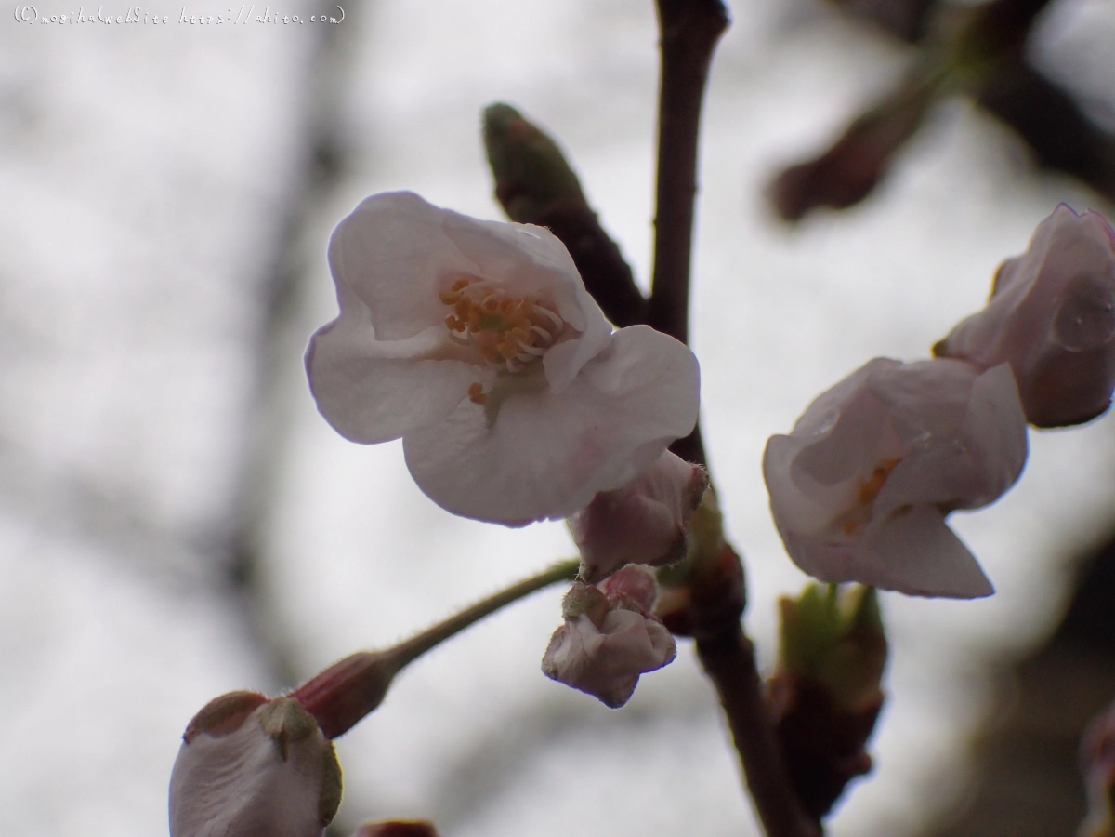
Depth to the pink flower bud at (897, 473), please. Use metres. Digits only. Answer: 0.097
Depth to the flower petal at (559, 435), please. Use metres. Digits only. Answer: 0.096
Depth to the reddish bud scale at (819, 738), please. Use metres. Digits only. Answer: 0.124
Depth to the flower stalk, please. Use metres. Digits only. Answer: 0.110
